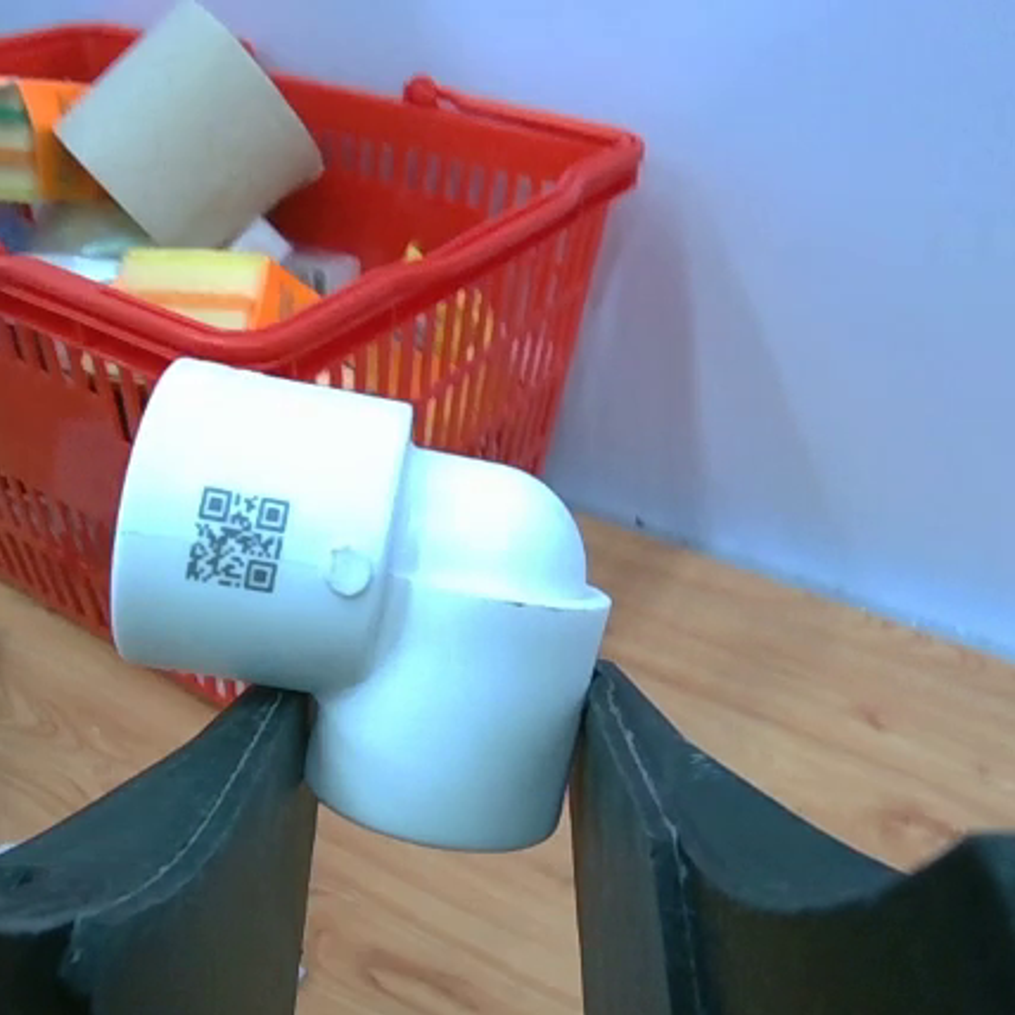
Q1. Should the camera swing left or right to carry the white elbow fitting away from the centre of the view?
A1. right

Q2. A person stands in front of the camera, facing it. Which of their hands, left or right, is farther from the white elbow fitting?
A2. left

